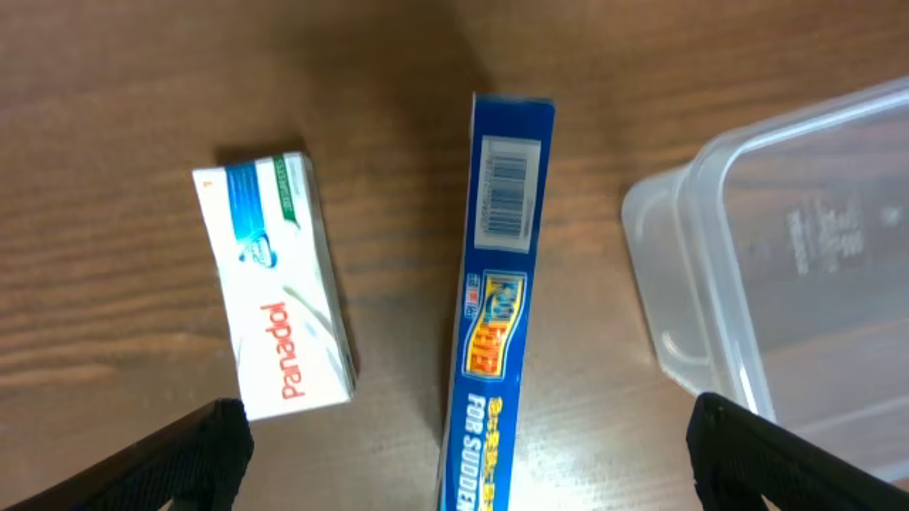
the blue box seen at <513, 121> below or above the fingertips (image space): above
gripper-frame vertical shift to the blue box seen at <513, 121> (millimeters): up by 46
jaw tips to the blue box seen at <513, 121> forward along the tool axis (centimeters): 8
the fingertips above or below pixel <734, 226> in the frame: below
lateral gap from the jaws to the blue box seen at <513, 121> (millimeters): right by 18
